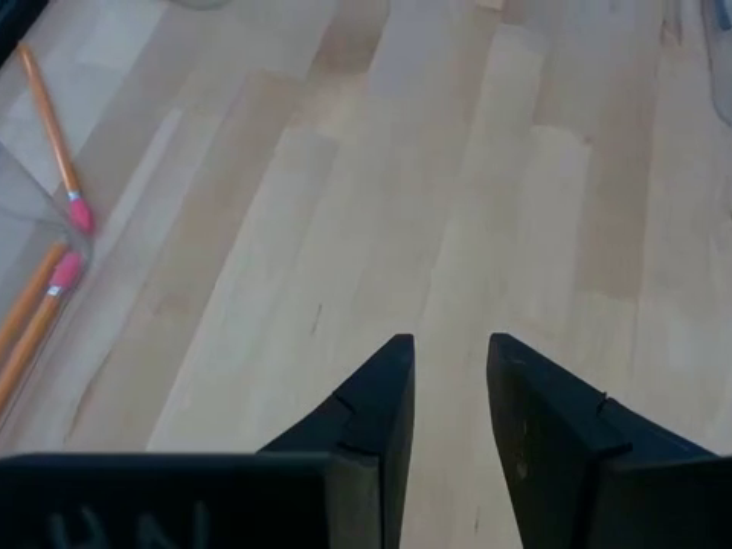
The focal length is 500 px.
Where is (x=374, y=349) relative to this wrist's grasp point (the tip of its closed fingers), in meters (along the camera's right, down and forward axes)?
(-0.013, 0.029, 0.214)

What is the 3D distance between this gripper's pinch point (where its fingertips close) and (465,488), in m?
0.213

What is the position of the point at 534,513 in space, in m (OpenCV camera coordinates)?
(0.028, 0.040, 0.079)

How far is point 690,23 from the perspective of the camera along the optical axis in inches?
16.51

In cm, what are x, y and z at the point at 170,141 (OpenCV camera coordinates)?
(-15.0, -10.3, 39.2)

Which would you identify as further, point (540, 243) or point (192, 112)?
point (192, 112)

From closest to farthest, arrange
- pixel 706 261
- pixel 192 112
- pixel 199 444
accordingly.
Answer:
pixel 199 444, pixel 706 261, pixel 192 112

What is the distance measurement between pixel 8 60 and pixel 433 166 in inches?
14.26

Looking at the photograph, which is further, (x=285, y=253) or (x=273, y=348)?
(x=285, y=253)

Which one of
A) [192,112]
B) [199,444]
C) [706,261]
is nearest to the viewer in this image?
[199,444]

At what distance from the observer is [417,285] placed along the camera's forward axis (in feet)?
1.108

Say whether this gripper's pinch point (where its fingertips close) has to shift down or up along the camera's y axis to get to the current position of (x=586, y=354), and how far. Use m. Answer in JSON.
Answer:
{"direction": "down", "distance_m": 0.032}

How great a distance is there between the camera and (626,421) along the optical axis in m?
0.065

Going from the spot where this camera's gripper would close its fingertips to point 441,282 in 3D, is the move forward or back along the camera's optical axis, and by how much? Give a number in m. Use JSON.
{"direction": "forward", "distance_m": 0.230}

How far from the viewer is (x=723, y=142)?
1.216 feet

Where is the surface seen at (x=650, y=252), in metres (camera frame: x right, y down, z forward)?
(0.204, -0.016, 0.338)

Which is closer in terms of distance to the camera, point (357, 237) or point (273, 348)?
point (273, 348)

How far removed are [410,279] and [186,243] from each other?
16.0 centimetres

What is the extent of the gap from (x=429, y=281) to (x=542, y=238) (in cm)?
8.9

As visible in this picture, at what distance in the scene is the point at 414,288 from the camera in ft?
1.105

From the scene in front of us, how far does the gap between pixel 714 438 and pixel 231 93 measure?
427mm

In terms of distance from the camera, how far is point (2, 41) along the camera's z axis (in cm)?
43.0

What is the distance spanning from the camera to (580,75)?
0.401m

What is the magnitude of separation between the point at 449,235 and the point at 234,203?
0.158 m

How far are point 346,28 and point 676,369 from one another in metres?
0.374

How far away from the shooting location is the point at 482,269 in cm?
34.0

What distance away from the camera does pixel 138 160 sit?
38.7cm
